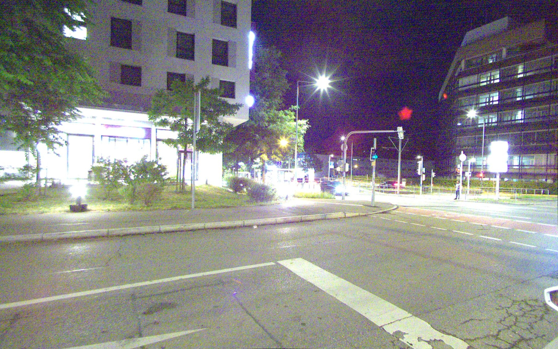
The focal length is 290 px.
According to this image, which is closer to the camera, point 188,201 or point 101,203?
point 101,203

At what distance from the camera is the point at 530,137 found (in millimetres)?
48321

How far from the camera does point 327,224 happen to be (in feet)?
27.1

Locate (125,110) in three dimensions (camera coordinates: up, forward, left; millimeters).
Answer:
(3619, 16260, 8858)

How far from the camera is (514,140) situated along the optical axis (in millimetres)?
49571

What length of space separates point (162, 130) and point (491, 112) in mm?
59381

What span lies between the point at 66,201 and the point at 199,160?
11843mm

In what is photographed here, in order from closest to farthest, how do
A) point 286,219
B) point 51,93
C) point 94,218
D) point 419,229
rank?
point 94,218 < point 419,229 < point 286,219 < point 51,93

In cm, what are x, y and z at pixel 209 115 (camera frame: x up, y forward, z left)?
(275, 1354, 339)

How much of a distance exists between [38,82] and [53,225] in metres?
6.19

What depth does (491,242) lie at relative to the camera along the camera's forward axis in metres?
6.71

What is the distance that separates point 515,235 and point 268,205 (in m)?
7.44

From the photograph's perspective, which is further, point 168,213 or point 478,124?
point 478,124

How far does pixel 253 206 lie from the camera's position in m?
10.3

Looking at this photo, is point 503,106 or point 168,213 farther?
point 503,106

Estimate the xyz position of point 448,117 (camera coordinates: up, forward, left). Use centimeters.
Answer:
(1296, 6477, -3795)

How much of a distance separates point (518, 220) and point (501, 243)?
17.3 ft

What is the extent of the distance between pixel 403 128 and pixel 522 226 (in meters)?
17.0

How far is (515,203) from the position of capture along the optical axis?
18.5 metres

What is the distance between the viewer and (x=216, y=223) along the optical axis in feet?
24.9

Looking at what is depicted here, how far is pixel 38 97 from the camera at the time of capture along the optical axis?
942 cm

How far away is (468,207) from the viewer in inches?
590

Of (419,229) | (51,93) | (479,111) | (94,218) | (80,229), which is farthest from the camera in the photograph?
(479,111)
